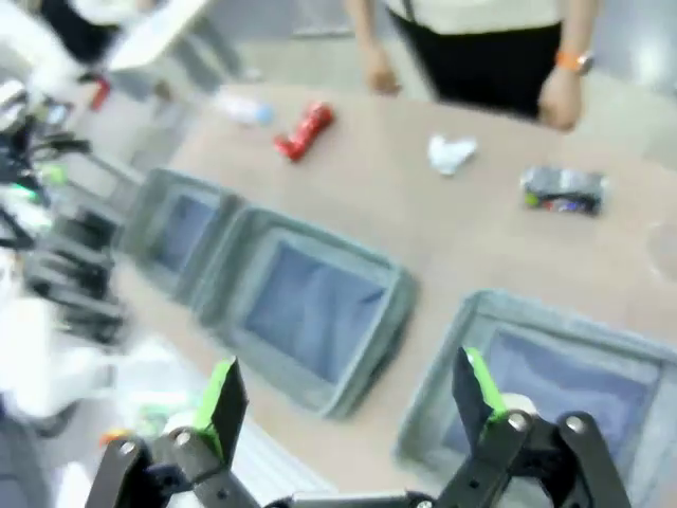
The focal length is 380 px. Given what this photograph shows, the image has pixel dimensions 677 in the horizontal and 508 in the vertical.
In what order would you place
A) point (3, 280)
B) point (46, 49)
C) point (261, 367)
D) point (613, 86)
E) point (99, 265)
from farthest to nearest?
point (46, 49), point (99, 265), point (3, 280), point (613, 86), point (261, 367)

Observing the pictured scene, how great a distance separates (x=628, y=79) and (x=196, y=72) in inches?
97.05

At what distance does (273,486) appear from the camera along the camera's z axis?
64.9cm

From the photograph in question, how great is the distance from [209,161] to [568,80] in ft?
2.431

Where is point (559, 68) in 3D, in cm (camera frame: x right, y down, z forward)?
(35.2, -30.7, 48.7)

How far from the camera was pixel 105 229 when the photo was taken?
2252mm

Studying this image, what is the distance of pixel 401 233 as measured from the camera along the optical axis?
548 millimetres

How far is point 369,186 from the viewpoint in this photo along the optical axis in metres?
0.601

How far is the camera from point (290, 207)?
66.4cm

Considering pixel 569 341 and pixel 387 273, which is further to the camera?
pixel 387 273

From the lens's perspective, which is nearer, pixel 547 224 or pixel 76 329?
pixel 547 224

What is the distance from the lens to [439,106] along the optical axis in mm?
593

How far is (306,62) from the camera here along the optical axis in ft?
7.587

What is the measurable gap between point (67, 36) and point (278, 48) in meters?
1.610

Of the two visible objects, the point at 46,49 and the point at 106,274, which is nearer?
the point at 106,274

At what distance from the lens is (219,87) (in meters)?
2.345

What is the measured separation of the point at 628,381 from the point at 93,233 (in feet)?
8.824

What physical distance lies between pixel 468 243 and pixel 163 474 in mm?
474

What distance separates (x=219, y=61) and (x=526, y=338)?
2524 millimetres

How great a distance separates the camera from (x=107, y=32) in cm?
205.7

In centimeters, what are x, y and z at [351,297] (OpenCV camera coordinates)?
(2.1, 5.1, 54.4)

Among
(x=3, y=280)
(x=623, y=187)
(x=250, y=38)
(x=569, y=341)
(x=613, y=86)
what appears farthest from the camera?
(x=250, y=38)

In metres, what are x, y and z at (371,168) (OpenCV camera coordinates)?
(0.057, -0.150, 0.611)
